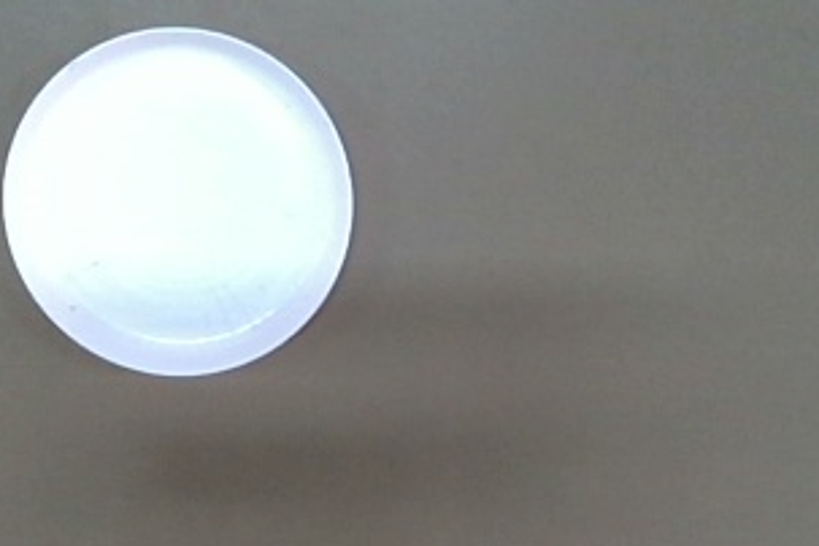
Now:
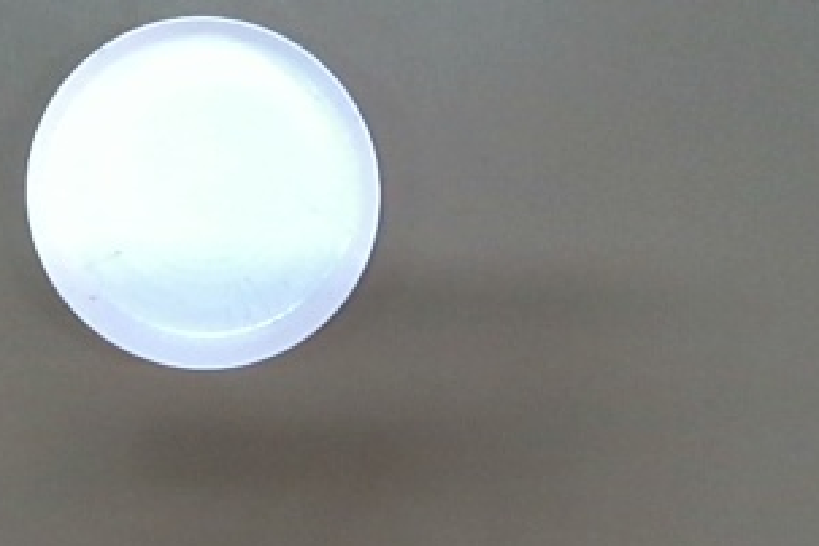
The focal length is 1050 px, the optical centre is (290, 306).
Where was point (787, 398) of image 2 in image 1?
[765, 391]
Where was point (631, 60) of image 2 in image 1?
[597, 60]
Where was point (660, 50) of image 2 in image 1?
[626, 48]
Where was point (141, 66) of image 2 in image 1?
[114, 78]
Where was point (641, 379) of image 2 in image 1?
[619, 375]
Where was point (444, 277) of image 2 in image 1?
[419, 278]
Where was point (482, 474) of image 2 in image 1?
[463, 473]
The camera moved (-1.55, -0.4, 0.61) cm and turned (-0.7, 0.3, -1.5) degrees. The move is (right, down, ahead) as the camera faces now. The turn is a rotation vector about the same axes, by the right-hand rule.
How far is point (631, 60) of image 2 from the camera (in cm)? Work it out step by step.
In image 1: (597, 60)
Lens distortion: small
Corrected for the turn = (597, 60) rotated by (0.7, -0.3, 1.5) degrees = (598, 55)
Parallax in x = 598 - 631 = -33 px
Pixels from centre = 598 - 290 = 308 px
Depth = (focal length * move right - pixels from centre * move ahead) / parallax = (1050 * (-1.55) - 308 * 0.61) / (-33) = (-1627.5 - 187.88) / (-33) = -1815.38 / (-33) = 55.0 cm
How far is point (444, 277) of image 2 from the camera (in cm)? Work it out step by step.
In image 1: (419, 278)
Lens distortion: small
Corrected for the turn = (419, 278) rotated by (0.7, -0.3, 1.5) degrees = (414, 268)
Parallax in x = 414 - 444 = -30 px
Pixels from centre = 414 - 290 = 124 px
Depth = (focal length * move right - pixels from centre * move ahead) / parallax = (1050 * (-1.55) - 124 * 0.61) / (-30) = (-1627.5 - 75.64) / (-30) = -1703.14 / (-30) = 56.8 cm
